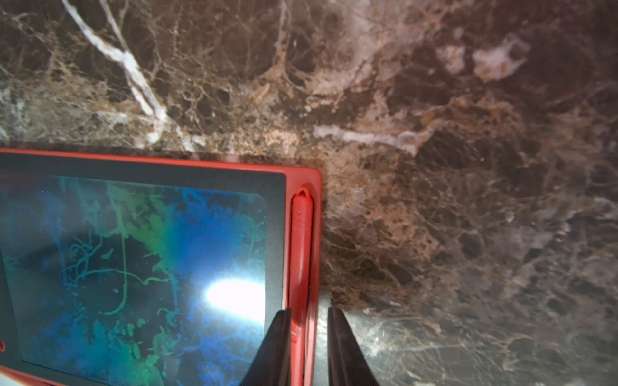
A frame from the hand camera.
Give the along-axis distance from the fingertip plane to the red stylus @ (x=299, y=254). roughly 0.5 in
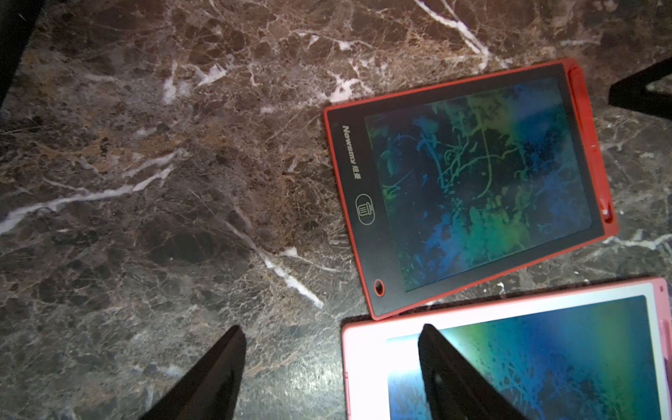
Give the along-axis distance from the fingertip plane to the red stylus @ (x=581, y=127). roughly 5.5 in
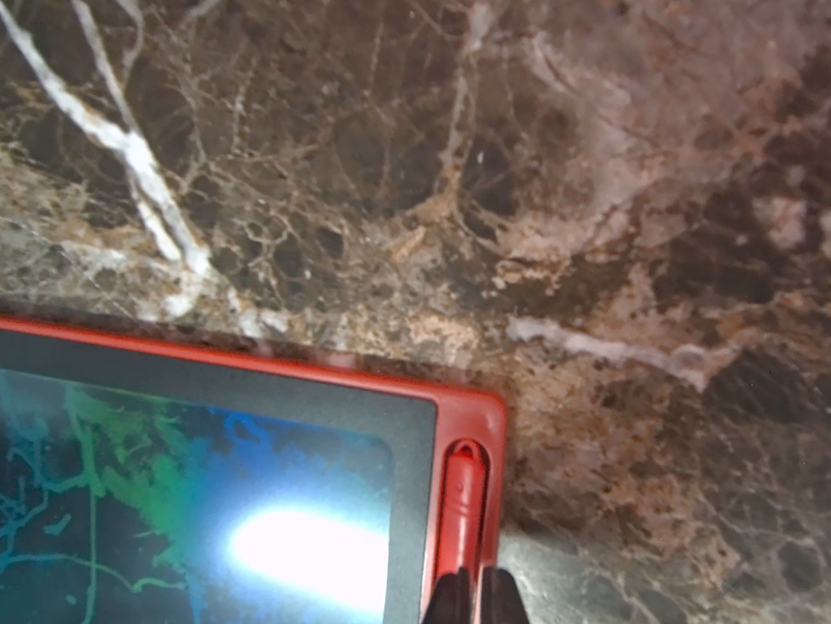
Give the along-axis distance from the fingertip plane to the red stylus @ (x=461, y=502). roughly 0.6 in
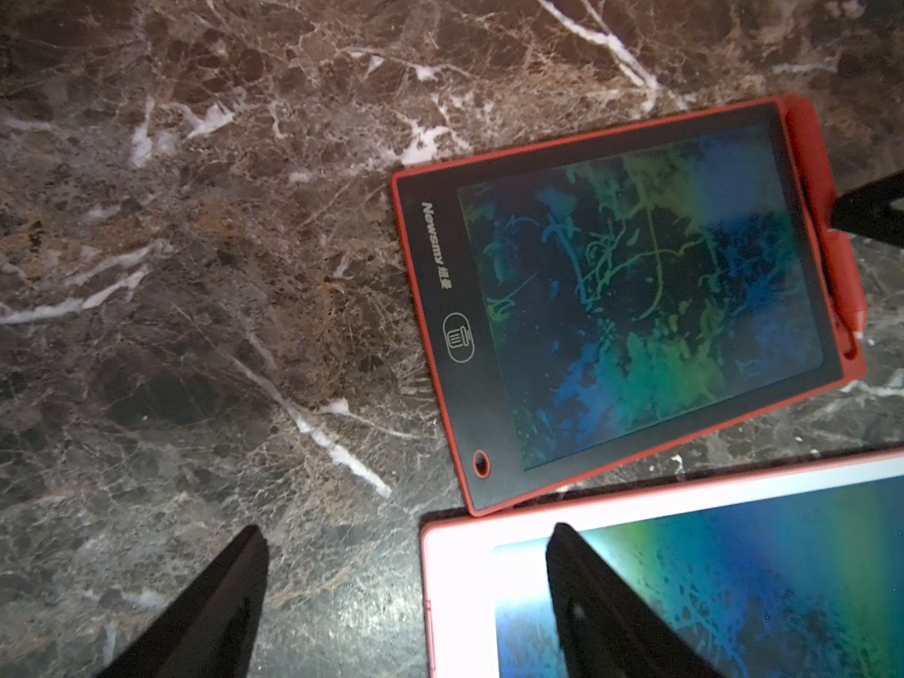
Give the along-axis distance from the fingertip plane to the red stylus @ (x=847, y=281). roughly 4.8 in
